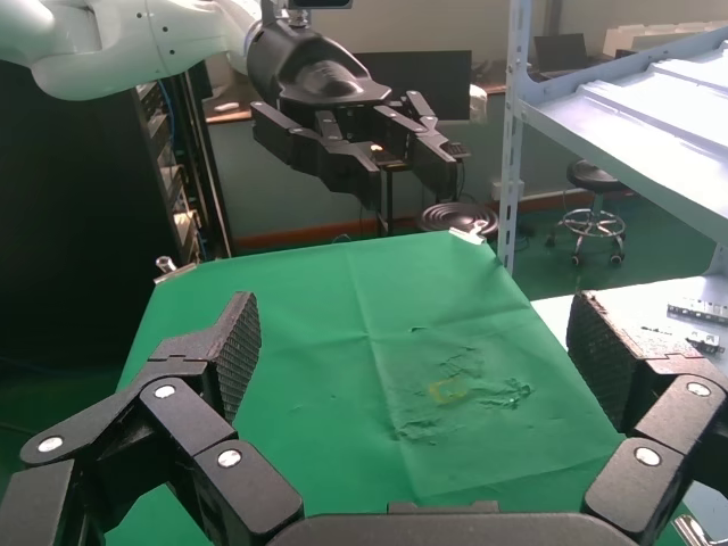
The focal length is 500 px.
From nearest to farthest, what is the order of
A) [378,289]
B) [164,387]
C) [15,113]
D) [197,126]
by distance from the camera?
[164,387] < [378,289] < [15,113] < [197,126]

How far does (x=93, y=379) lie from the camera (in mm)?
1778

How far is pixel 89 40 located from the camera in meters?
0.518

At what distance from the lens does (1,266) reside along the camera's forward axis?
1572 millimetres

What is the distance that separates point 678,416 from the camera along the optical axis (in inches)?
3.42

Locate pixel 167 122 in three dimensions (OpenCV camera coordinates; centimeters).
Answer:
(-67.9, -52.4, 175.6)

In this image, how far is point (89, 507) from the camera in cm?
8.7

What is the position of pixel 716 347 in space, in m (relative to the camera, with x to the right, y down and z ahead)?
(0.494, 0.104, 0.666)

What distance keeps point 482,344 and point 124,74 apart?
0.505 metres

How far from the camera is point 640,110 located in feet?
2.132

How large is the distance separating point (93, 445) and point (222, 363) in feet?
0.114

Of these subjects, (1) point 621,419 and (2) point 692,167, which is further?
(2) point 692,167

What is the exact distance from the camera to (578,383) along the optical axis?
54.5cm

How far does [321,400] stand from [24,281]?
146.6 centimetres

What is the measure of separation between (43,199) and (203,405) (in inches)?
65.44

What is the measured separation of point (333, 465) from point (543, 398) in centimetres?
23.6

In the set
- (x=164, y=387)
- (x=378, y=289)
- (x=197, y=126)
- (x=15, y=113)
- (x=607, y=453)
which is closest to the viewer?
(x=164, y=387)

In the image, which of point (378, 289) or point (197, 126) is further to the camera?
point (197, 126)

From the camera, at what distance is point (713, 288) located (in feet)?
2.557

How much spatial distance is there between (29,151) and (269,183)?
901mm

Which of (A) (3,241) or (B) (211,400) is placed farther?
(A) (3,241)

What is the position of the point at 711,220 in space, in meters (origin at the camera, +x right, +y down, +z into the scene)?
(0.296, -0.045, 0.406)

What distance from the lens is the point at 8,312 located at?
5.424 ft
